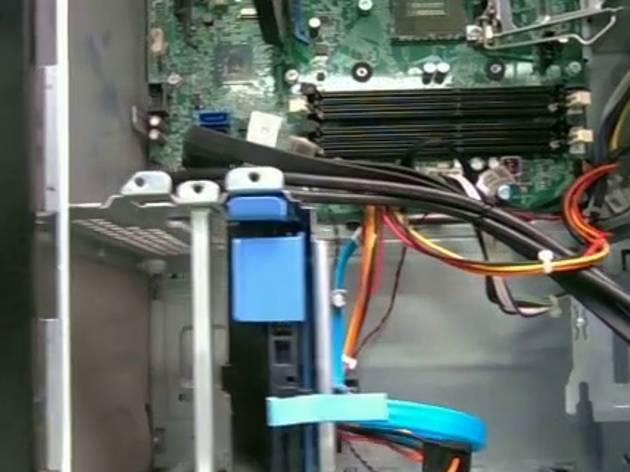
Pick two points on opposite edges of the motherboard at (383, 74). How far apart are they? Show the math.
Physical size ~ 24.4 cm
Endpoints: (149, 74), (585, 74)
Apparent size = 585 - 149 = 436 px
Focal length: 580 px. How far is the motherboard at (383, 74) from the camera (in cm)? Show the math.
Distance from the camera = focal length * physical size / apparent size = 580 * 24.4 / 436 = 32.5 cm
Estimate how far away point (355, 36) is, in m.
0.326
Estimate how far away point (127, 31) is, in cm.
30.1
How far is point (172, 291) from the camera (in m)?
0.336
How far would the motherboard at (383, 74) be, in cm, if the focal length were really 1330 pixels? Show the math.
Distance from the camera = focal length * physical size / apparent size = 1330 * 24.4 / 436 = 74.4 cm
